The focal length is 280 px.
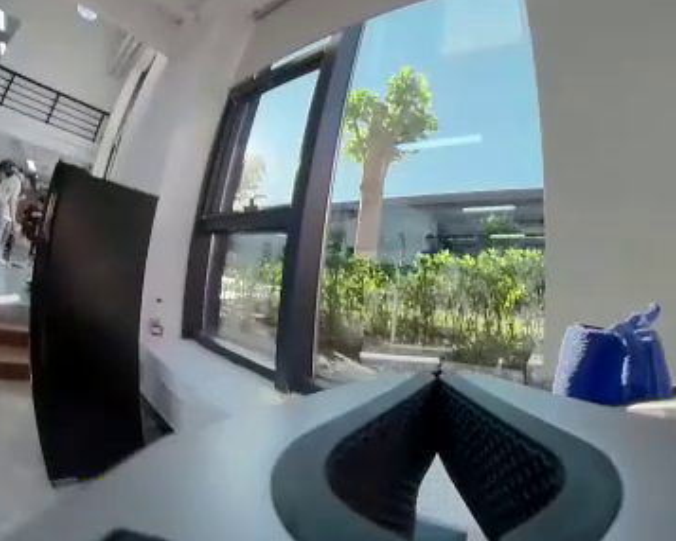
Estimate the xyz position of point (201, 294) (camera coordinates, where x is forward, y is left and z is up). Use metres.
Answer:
(1.841, 0.855, -0.156)

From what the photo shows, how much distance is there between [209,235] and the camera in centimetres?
183.5

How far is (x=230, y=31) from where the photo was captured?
1.677 metres

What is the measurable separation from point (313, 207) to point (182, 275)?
1118mm

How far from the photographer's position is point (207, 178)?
177.6 cm

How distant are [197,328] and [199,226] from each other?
621 mm

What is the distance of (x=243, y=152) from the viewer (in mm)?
1730

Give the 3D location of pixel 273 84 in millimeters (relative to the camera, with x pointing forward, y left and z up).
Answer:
(1571, 451, 1094)

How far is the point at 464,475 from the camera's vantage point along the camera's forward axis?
0.090 meters

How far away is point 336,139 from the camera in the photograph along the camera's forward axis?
1.151 m

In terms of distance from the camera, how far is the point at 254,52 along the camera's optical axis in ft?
5.618

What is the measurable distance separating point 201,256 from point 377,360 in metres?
1.321

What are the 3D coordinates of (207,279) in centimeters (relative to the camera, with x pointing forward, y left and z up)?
(185.2, 82.3, -6.3)

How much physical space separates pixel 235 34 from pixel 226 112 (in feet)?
1.999

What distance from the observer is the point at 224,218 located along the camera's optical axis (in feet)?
5.475

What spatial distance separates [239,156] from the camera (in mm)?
1747
